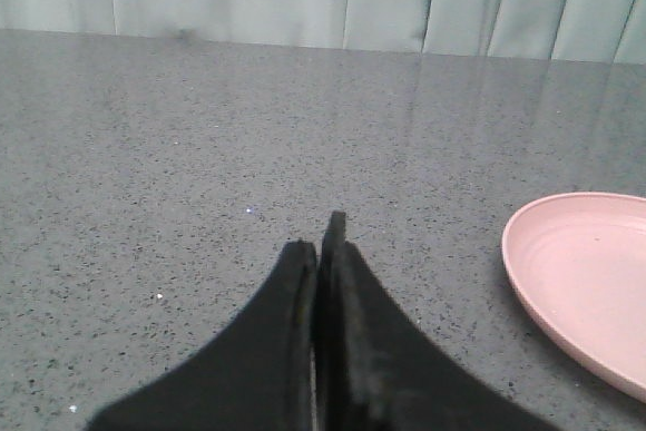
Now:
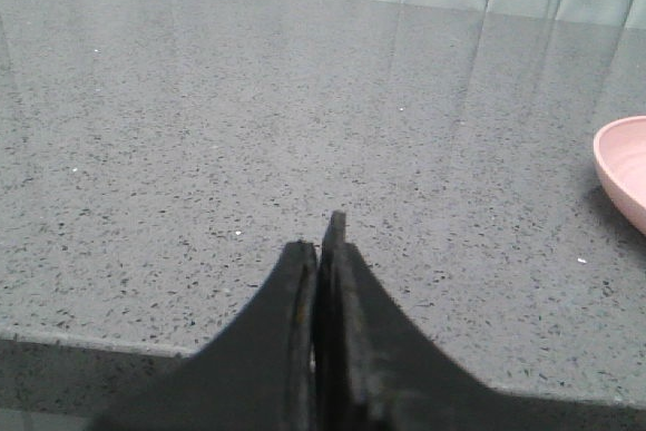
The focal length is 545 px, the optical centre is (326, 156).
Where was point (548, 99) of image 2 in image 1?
[473, 164]
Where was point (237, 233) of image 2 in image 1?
hidden
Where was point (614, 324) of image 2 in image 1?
hidden
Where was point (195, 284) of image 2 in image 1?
hidden
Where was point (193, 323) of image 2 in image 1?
out of view
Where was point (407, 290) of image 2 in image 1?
hidden
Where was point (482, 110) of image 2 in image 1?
[413, 185]
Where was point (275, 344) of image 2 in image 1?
on the gripper
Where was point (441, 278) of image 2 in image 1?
hidden
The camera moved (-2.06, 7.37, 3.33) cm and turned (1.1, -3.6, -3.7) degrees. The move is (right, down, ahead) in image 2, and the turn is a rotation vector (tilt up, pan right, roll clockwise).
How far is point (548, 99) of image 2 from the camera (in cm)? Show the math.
In image 1: (473, 164)
Lens distortion: small
Without the rotation = (473, 164) rotated by (-1.1, 3.6, 3.7) degrees = (509, 186)
Parallax in y = 186 - 99 = 87 px
Pixels from centre = 186 - 156 = 30 px
Depth = (focal length * move down - pixels from centre * move ahead) / parallax = (545 * 7.37 - 30 * 3.33) / 87 = (4016.65 - 99.9) / 87 = 3916.75 / 87 = 45.0 cm
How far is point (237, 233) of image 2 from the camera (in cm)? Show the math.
In image 1: hidden, so can't triangulate
Estimated depth: about 25.1 cm
